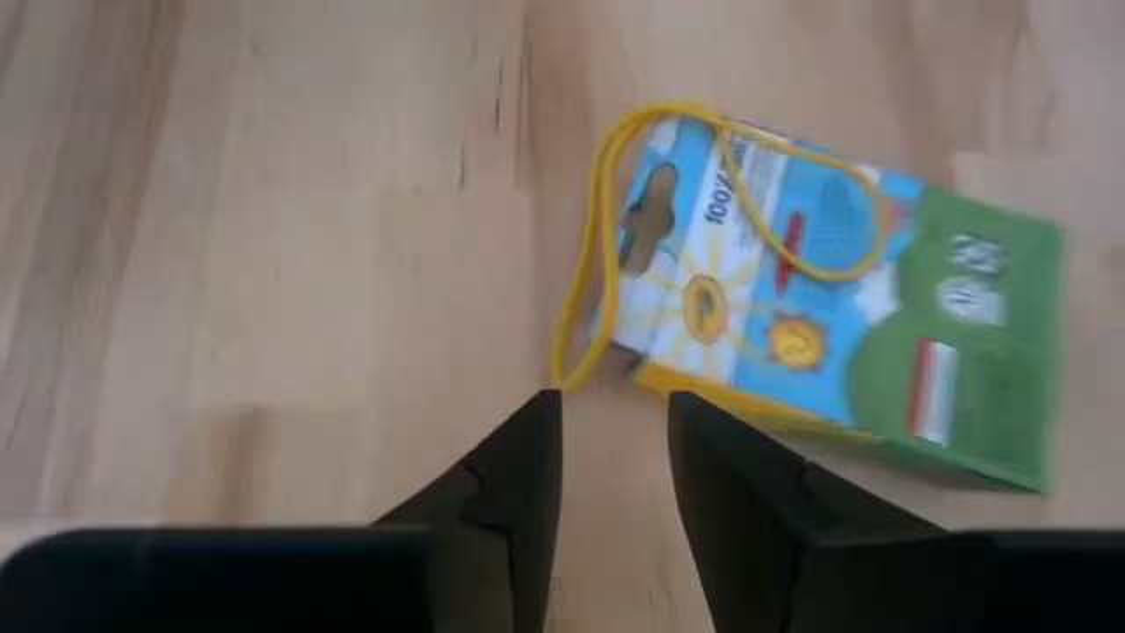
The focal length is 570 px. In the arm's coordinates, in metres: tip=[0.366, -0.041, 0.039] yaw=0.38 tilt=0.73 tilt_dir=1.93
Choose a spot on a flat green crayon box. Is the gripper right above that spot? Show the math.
Flat green crayon box: pixel (844, 306)
Where the gripper would land: (603, 455)
Offset right in the picture: about 0.057 m
Offset up in the picture: about 0.032 m
Picture right, in the arm's axes = (cos(yaw), sin(yaw)) = (cos(0.38), sin(0.38)) = (0.929, 0.371)
Picture up, in the arm's axes = (-sin(yaw), cos(yaw)) = (-0.371, 0.929)
Move = offset right * picture right + offset up * picture up = 0.057 * (0.929, 0.371) + 0.032 * (-0.371, 0.929) = (0.041, 0.051) m
Goal = tip + move = (0.366, -0.041) + (0.041, 0.051) = (0.407, 0.010) m
Length of the move = sqrt(0.041^2 + 0.051^2) = 0.065 m
Lined up (within 0.02 m)? 0.065 >= 0.02, so no
